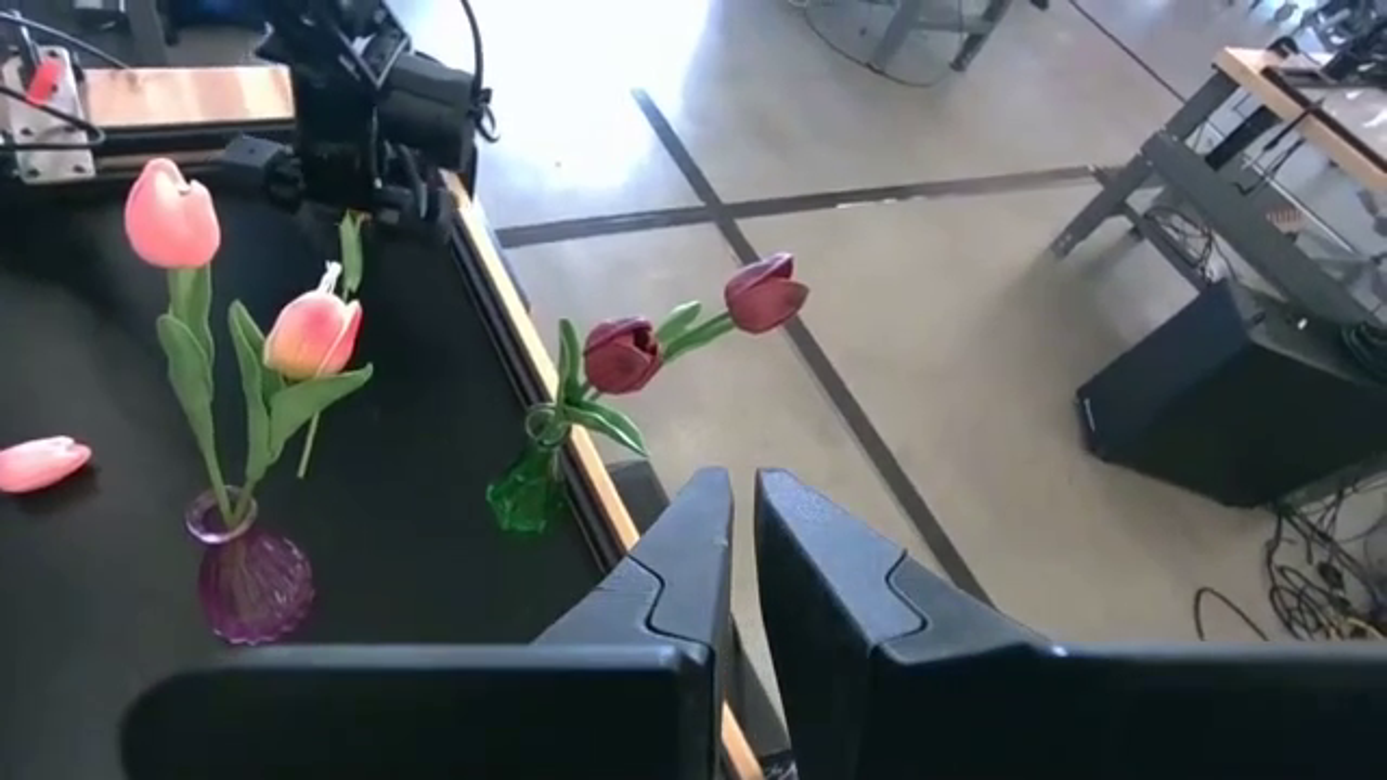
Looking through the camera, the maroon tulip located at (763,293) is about fifteen inches away.
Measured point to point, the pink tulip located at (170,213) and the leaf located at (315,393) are four inches apart.
